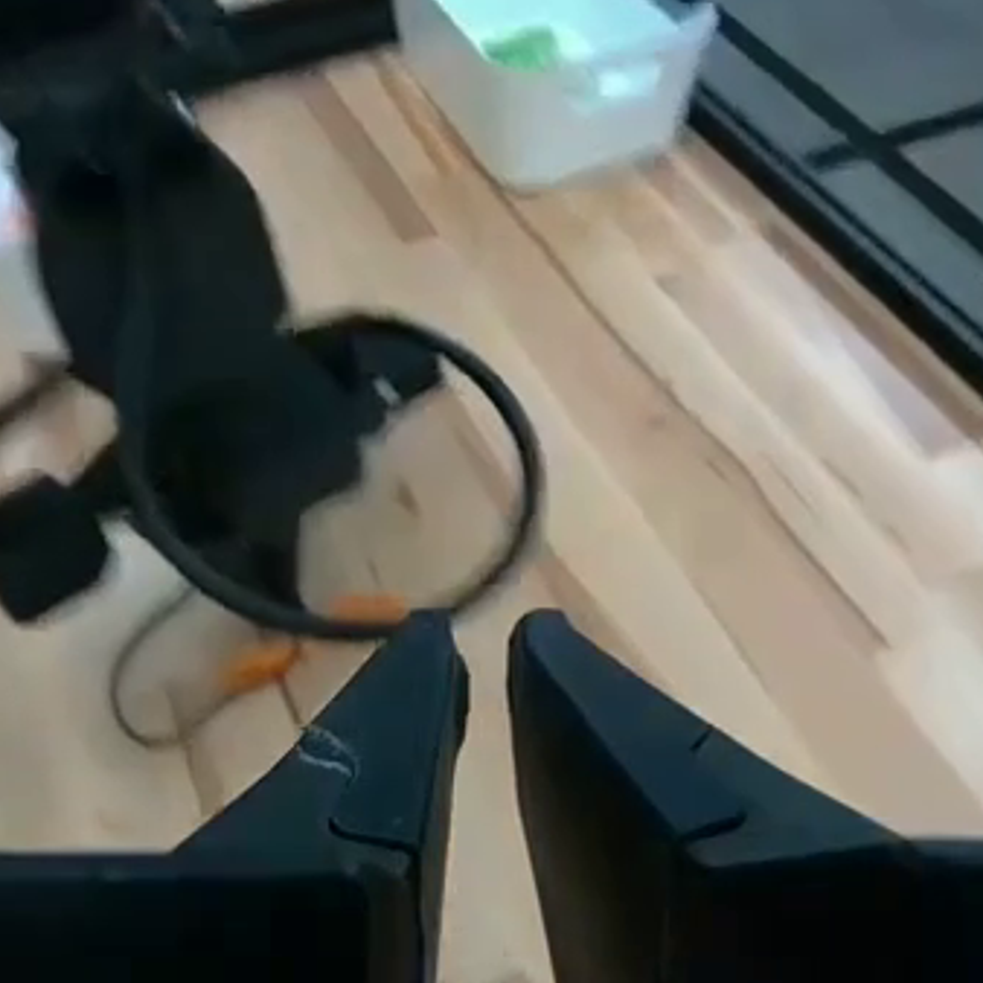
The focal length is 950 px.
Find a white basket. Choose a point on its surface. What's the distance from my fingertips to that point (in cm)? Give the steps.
Where the fingertips would meet: at (499, 666), depth ~ 10.9 cm
White basket: at (556, 123), depth ~ 52.9 cm
Ahead = object depth - fingertip depth = 52.9 - 10.9 = 42.0 cm
Right of the fingertips ~ 7.3 cm
Down from the fingertips ~ -23.2 cm
Straight-line distance = sqrt(ahead**2 + right**2 + down**2) = sqrt(42.0**2 + 7.3**2 + (-23.2)**2) = 48.5 cm
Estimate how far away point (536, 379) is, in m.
0.478
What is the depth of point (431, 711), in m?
0.079
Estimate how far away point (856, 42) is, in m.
2.142
